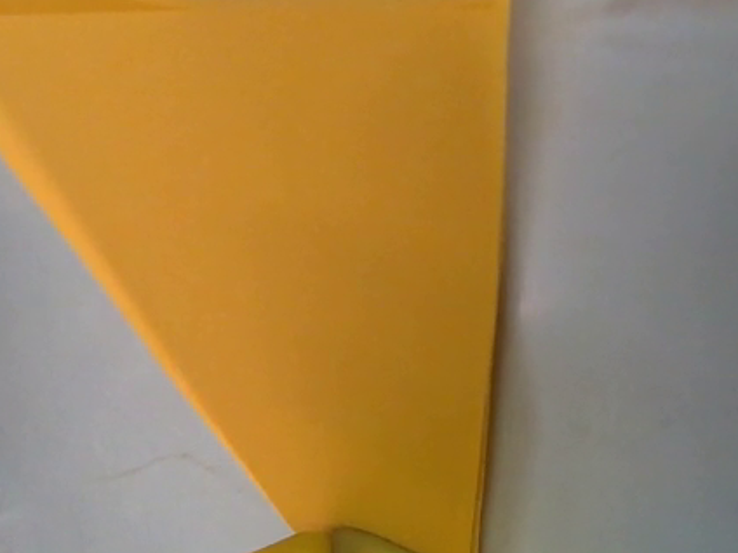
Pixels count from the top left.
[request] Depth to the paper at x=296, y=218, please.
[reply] It's roughly 75 mm from the lens.
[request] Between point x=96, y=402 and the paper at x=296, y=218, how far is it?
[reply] Looks like 73 mm.
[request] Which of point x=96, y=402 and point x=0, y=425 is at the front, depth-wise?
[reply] The closer one is point x=96, y=402.
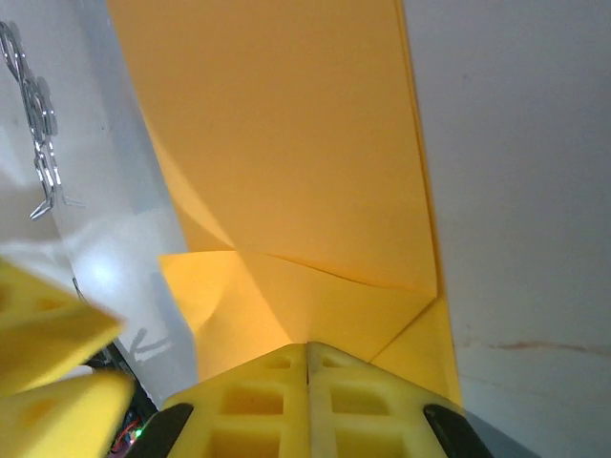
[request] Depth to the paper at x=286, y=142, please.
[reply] It's roughly 75 mm from the lens.
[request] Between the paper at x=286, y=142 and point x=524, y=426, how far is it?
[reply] Looks like 62 mm.
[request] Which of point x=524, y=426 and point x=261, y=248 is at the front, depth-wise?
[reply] The closer one is point x=524, y=426.
